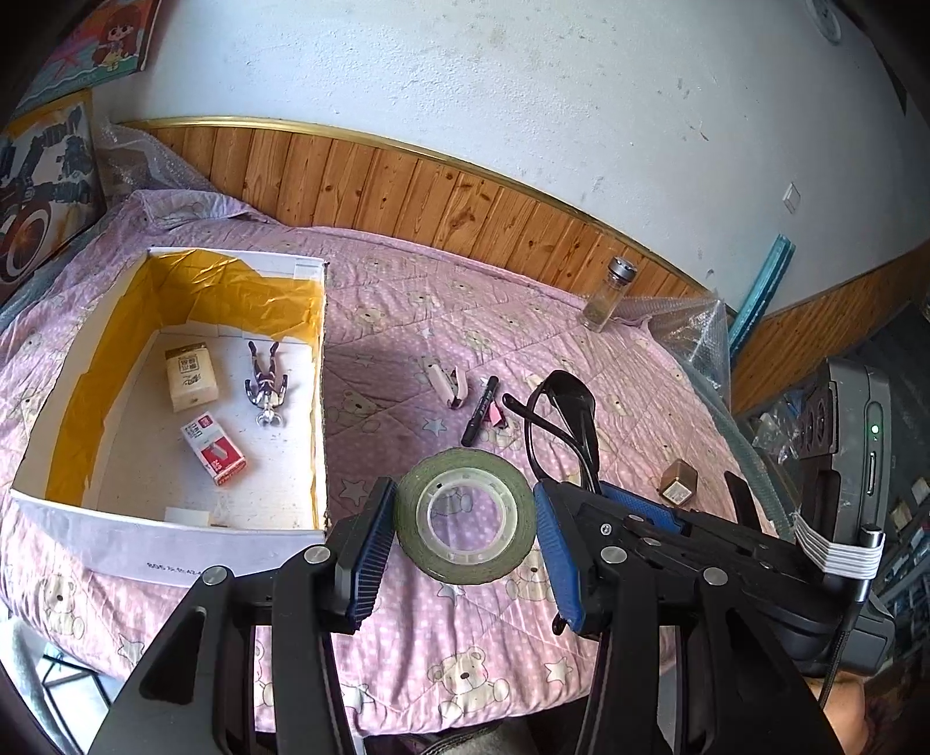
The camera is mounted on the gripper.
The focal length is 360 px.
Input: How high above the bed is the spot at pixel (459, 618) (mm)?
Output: 0 mm
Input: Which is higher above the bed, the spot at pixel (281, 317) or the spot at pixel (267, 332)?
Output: the spot at pixel (281, 317)
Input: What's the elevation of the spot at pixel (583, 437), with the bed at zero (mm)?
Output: 188 mm
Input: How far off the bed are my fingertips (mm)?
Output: 185 mm
